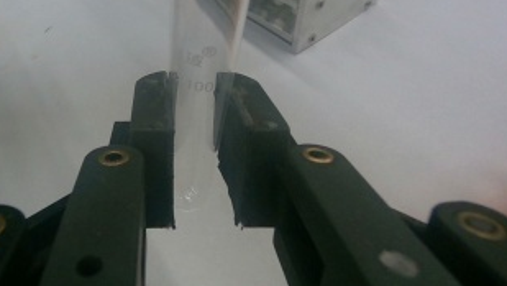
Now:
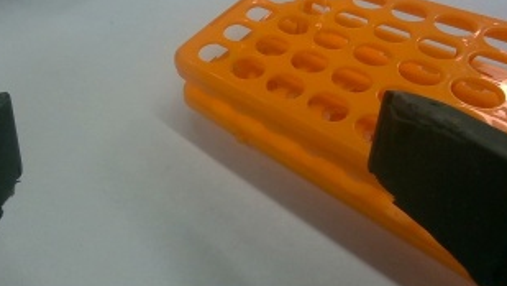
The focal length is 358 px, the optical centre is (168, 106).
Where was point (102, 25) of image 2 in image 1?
hidden
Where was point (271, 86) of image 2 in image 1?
out of view
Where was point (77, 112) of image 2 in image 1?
out of view
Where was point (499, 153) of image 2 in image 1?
on the gripper
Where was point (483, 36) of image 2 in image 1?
out of view
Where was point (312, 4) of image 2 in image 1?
out of view
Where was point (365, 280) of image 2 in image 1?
out of view
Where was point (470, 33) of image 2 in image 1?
out of view
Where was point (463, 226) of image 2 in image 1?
on the gripper
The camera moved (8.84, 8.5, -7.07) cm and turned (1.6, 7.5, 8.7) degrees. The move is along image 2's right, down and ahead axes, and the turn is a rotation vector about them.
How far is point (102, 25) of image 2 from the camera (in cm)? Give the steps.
Same point in image 1: hidden, so can't triangulate
Depth by eye: about 31.6 cm
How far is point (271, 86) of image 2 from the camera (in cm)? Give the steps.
Same point in image 1: out of view, so can't triangulate
Depth by eye: about 17.8 cm
